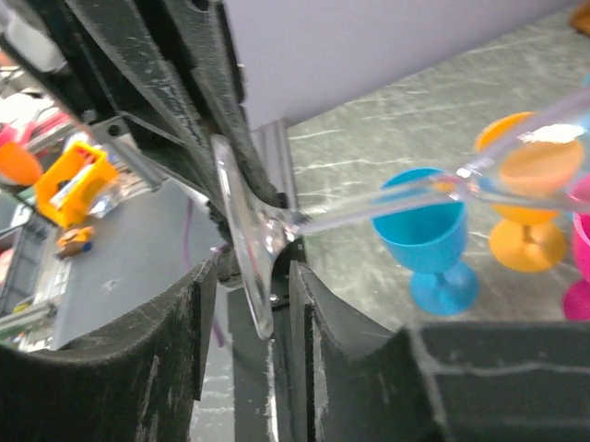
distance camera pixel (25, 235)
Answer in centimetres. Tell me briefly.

In this image, the depth of pixel (25, 235) is roughly 230 centimetres.

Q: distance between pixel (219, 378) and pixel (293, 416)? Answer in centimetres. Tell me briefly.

A straight line from pixel (219, 378) to pixel (293, 416) would be 12 centimetres long.

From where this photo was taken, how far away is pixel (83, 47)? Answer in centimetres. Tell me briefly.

From the lens, pixel (83, 47) is about 15 centimetres away.

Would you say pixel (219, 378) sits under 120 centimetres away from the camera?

yes

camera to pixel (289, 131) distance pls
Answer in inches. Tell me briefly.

Looking through the camera, pixel (289, 131) is about 30 inches away.

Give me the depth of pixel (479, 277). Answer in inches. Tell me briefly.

Relative to the camera, pixel (479, 277) sits at a depth of 19 inches.

